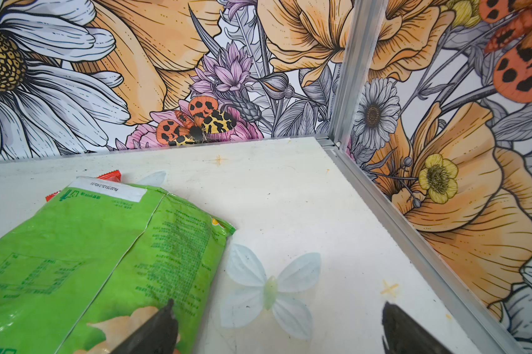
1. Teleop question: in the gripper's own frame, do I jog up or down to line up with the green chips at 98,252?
Down.
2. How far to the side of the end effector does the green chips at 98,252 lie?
Left 142mm.
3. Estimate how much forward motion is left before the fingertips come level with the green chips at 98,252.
Roughly 71mm.
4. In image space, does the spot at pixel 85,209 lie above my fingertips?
Yes.
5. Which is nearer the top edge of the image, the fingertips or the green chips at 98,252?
The green chips at 98,252.
